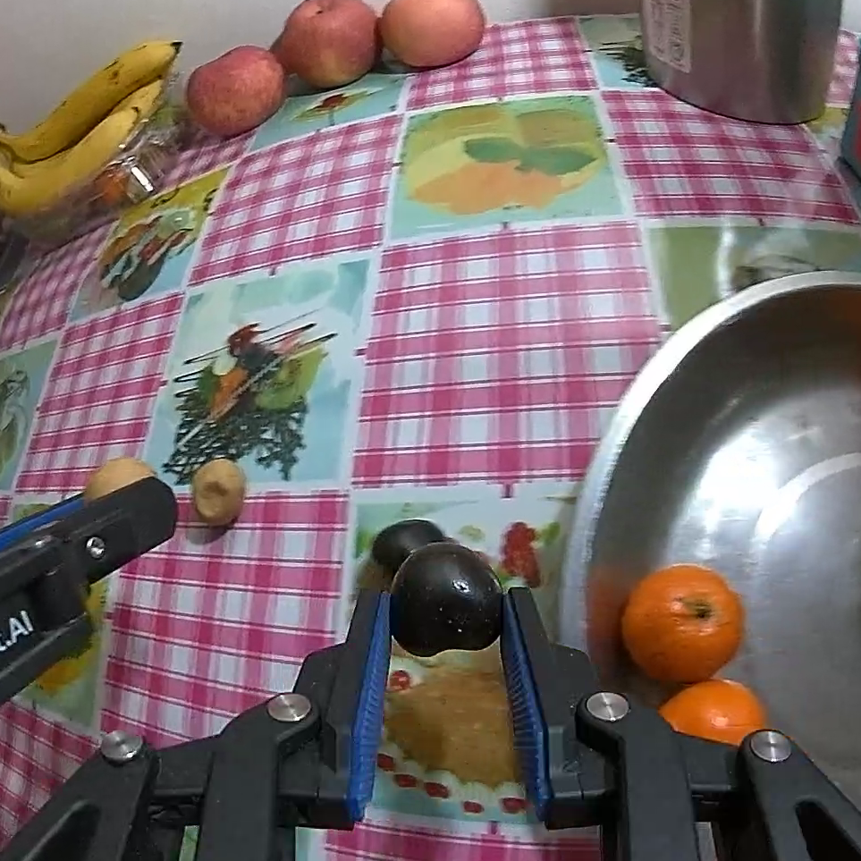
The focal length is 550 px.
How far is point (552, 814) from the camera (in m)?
0.06
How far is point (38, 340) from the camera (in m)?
0.33
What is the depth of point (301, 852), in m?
0.16
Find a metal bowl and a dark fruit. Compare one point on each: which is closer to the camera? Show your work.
Metal bowl: pixel (756, 456), depth ≈ 17.3 cm
Dark fruit: pixel (443, 589), depth ≈ 11.5 cm
Compare the depths: 11.5 < 17.3
Answer: dark fruit
